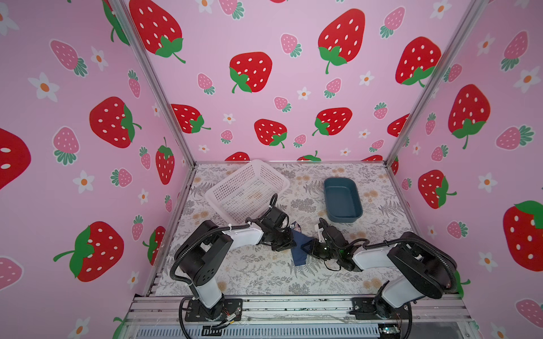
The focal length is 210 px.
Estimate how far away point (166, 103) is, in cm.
95.6
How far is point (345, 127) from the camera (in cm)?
110.2
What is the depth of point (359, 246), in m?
0.692
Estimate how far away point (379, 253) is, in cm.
55.7
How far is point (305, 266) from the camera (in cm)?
85.5
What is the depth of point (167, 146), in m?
1.019
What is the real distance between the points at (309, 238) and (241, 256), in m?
0.303
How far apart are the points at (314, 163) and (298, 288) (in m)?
0.705
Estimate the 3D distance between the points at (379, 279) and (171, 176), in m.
1.067
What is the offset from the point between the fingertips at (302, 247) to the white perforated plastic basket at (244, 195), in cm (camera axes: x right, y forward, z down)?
-28.2, 17.9, -21.5
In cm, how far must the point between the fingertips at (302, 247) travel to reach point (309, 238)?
5.2
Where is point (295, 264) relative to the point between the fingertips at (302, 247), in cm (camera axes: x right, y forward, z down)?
-3.1, -4.4, 5.8
